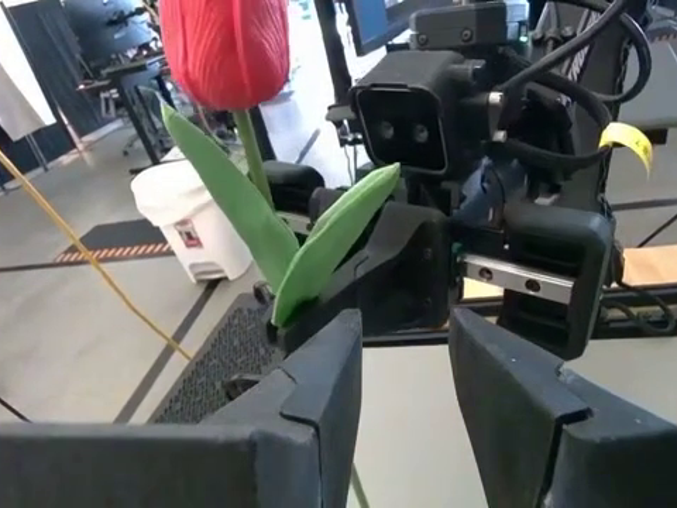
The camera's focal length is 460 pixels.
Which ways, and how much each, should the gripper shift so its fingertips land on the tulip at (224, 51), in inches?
1.9 to the left; 2.6 up; 1.3 forward
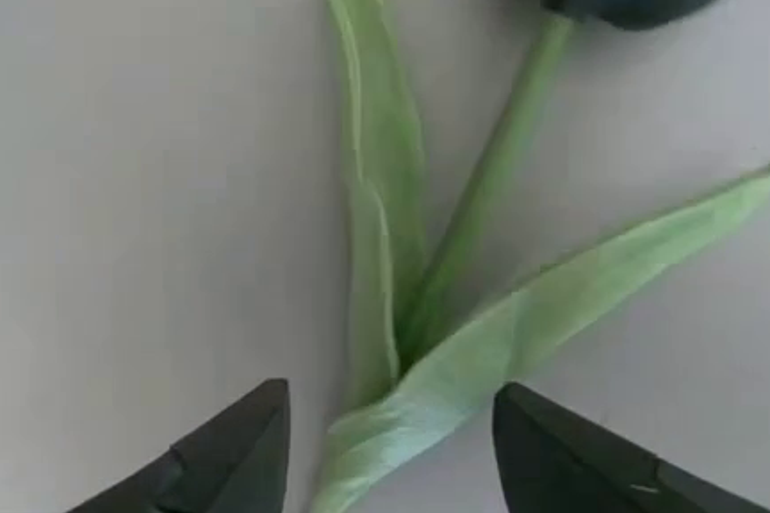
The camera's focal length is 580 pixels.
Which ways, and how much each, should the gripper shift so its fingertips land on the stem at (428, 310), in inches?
0.2 to the right; 0.6 up; 0.4 forward
